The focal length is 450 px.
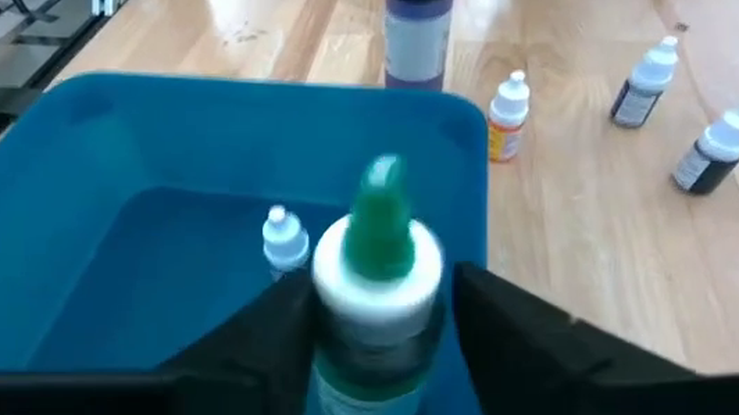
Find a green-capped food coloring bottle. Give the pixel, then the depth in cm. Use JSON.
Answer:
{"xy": [374, 276], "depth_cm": 8.8}

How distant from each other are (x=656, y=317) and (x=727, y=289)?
1.37 inches

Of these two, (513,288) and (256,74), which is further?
(256,74)

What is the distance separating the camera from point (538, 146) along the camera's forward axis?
0.248 metres

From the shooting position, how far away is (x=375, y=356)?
9.7 cm

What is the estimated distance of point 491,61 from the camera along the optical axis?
0.976ft

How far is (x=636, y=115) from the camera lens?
24.9cm

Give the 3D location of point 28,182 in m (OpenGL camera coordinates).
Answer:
(-0.138, 0.010, -0.174)

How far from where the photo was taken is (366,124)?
0.612 feet

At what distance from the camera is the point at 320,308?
93 mm

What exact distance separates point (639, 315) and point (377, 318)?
148 mm

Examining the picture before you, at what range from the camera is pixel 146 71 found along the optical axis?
1.005 feet

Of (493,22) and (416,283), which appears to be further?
(493,22)

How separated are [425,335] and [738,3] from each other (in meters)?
0.378

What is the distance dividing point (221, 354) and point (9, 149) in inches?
6.46

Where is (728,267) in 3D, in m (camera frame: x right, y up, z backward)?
(0.153, -0.025, -0.200)

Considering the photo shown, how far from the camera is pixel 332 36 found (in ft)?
1.059

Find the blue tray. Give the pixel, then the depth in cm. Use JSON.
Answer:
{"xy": [104, 269], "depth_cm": 20.5}
